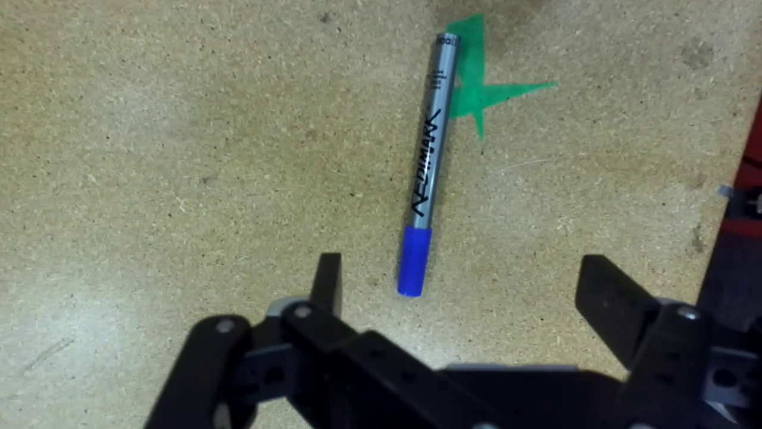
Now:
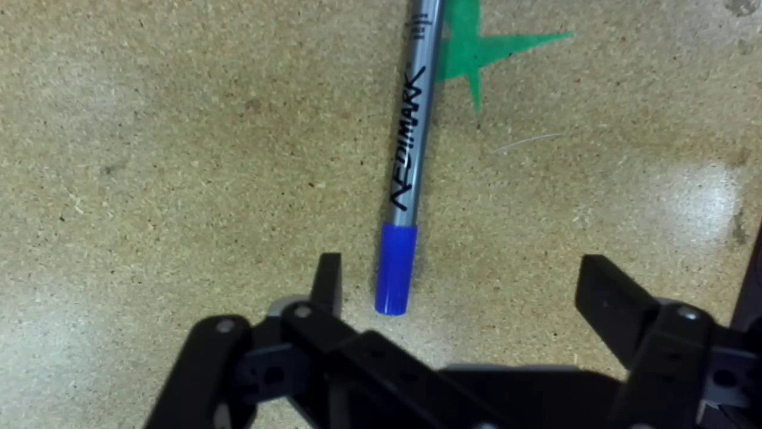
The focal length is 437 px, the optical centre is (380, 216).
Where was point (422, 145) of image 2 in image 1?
[437, 166]
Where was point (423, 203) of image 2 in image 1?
[437, 211]
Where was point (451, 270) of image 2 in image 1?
[458, 264]
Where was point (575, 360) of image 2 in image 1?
[558, 341]
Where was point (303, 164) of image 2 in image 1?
[347, 179]
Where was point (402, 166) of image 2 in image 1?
[421, 183]
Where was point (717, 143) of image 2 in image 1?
[677, 169]
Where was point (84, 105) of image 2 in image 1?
[191, 133]
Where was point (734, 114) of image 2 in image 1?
[692, 147]
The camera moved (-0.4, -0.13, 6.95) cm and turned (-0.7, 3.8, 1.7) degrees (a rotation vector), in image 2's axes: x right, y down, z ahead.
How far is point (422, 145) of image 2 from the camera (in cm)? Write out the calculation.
Same point in image 1: (437, 166)
Lens distortion: small
Without the rotation = (437, 166) rotated by (0.7, -3.8, -1.7) degrees = (406, 160)
Disparity in x = 406 − 422 = -16 px
Pixels from centre = 406 − 380 = 26 px
Depth = (focal length × move right − pixels from centre × move ahead) / disparity = (437 × (-0.4) − 26 × 6.95) / (-16) = (-174.8 − 180.7) / (-16) = -355.5 / (-16) = 22.2 cm
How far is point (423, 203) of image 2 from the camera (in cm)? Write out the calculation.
Same point in image 1: (437, 211)
Lens distortion: small
Without the rotation = (437, 211) rotated by (0.7, -3.8, -1.7) degrees = (407, 204)
Disparity in x = 407 − 423 = -16 px
Pixels from centre = 407 − 380 = 27 px
Depth = (focal length × move right − pixels from centre × move ahead) / disparity = (437 × (-0.4) − 27 × 6.95) / (-16) = (-174.8 − 187.65) / (-16) = -362.45 / (-16) = 22.7 cm
